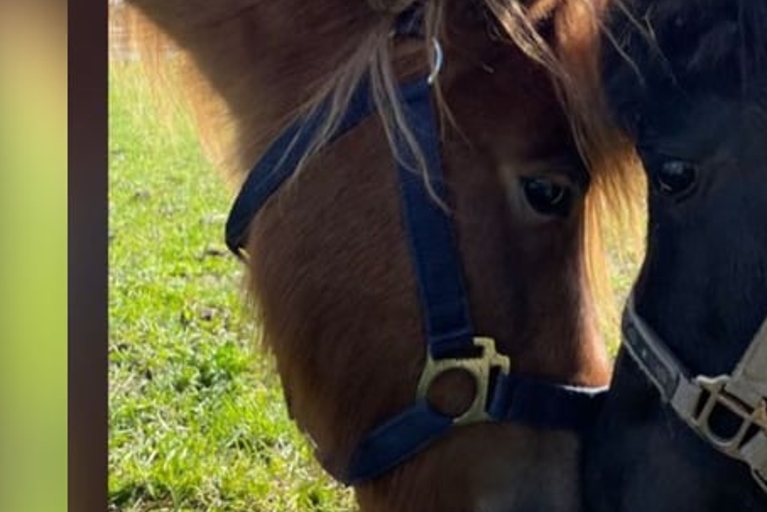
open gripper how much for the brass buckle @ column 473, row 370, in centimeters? 4 centimeters, roughly.
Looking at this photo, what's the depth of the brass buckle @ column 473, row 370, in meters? 0.89 meters, roughly.
